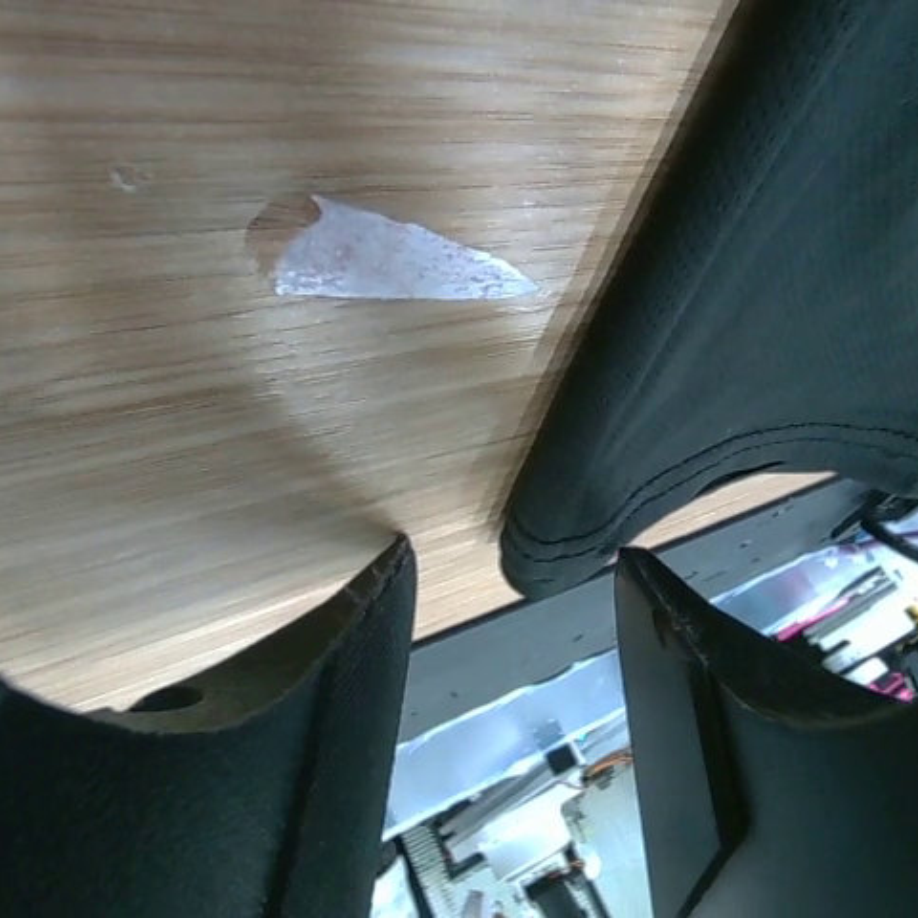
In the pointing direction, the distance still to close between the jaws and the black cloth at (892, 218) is 2.2 cm.
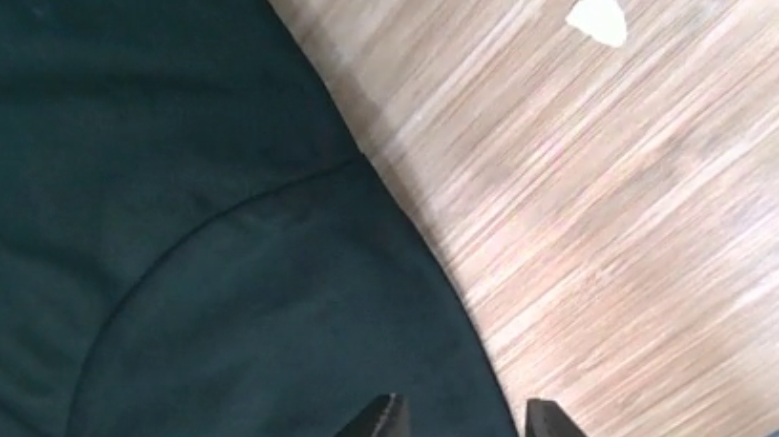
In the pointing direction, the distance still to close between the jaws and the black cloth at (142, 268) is 5.4 cm.
